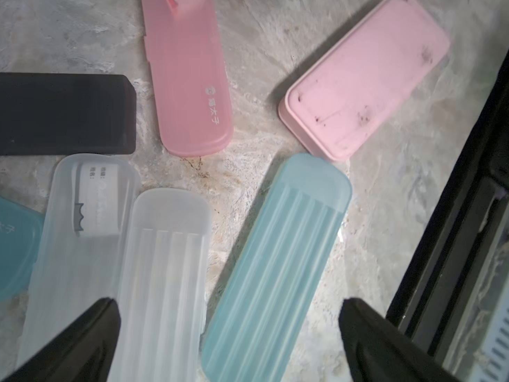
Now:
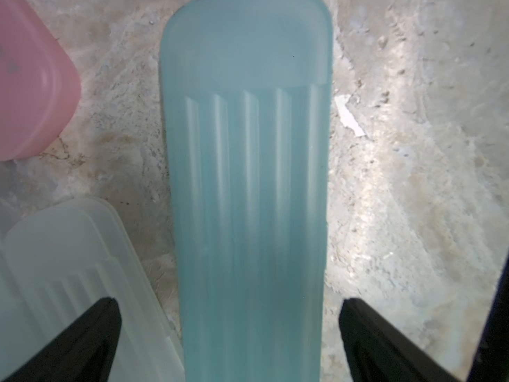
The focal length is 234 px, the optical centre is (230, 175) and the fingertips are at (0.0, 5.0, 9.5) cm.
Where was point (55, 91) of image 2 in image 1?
[221, 138]
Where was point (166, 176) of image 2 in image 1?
[250, 211]
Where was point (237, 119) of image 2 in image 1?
[305, 206]
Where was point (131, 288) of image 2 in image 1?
[201, 261]
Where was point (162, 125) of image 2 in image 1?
[261, 186]
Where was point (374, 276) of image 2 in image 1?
[325, 314]
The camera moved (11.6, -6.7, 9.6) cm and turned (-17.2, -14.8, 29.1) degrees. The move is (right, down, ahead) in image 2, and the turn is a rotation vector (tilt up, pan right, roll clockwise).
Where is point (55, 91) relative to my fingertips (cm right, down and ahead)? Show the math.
Same point in image 1: (221, 138)
Lens distortion: small
Without the rotation = (221, 138) rotated by (17.2, 14.8, -29.1) degrees = (244, 56)
Parallax in x = 244 - 55 = 189 px
Pixels from centre = 244 - 230 = 14 px
Depth = (focal length × move right - pixels from centre × move ahead) / parallax = (234 × 11.6 - 14 × 9.6) / 189 = (2714.4 - 134.4) / 189 = 2580 / 189 = 13.7 cm
Right of the camera ≈ -10.3 cm
Down from the camera ≈ -4.6 cm
Offset = (right, down, depth) - fingertips = (-10.3, -4.6, 13.7) - (0.0, 5.0, 9.5) = (-10.3, -9.6, 4.2) cm
Between the fingers? no
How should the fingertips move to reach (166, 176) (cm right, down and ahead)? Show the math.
Same point in image 1: (250, 211)
Lens distortion: small
Without the rotation = (250, 211) rotated by (17.2, 14.8, -29.1) degrees = (310, 112)
Parallax in x = 310 - 166 = 144 px
Pixels from centre = 310 - 230 = 80 px
Depth = (focal length × move right - pixels from centre × move ahead) / parallax = (234 × 11.6 - 80 × 9.6) / 144 = (2714.4 - 768) / 144 = 1946.4 / 144 = 13.5 cm
Right of the camera = (x - centre x) × depth / focal length = (166 - 230) × 13.5 / 234 = -3.7 cm
Down from the camera = (y - centre y) × depth / focal length = (176 - 175) × 13.5 / 234 = 0.1 cm
Offset = (right, down, depth) - fingertips = (-3.7, 0.1, 13.5) - (0.0, 5.0, 9.5) = (-3.7, -4.9, 4.0) cm
Between the fingers? no
